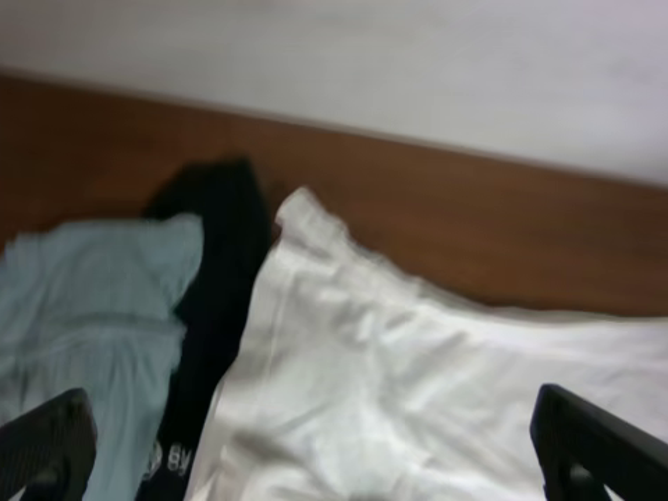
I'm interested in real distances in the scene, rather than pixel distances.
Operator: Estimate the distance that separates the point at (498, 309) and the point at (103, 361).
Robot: about 298 millimetres
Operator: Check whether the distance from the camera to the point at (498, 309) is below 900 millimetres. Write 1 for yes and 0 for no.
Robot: 1
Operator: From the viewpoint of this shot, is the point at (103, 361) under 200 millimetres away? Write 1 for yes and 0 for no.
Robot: 0
